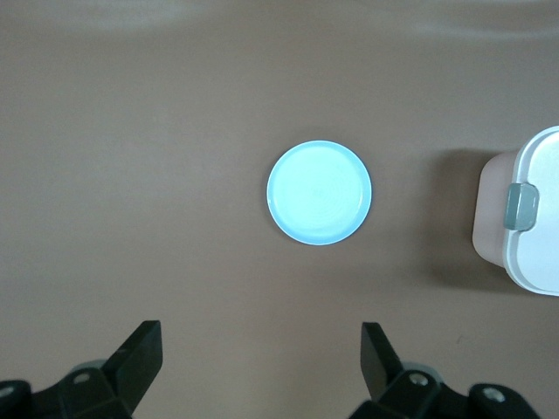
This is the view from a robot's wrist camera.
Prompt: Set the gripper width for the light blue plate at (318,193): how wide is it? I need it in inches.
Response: 7.4 in

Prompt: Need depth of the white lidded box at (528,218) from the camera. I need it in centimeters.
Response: 46.3 cm

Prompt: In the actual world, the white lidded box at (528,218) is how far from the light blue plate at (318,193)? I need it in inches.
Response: 12.5 in

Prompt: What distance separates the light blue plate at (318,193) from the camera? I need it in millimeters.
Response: 614 mm

